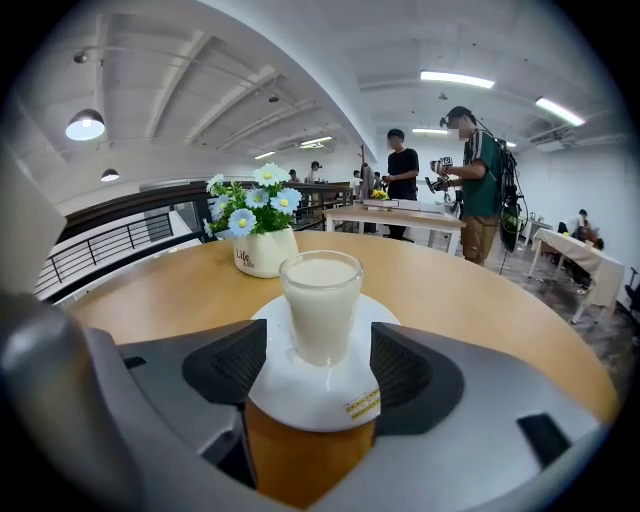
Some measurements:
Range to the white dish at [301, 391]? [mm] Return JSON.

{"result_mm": 80}

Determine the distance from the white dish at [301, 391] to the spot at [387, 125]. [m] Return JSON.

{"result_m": 5.940}

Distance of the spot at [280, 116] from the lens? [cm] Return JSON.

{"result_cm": 332.7}

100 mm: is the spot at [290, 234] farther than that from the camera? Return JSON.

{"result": true}

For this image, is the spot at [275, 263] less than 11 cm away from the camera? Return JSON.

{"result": false}

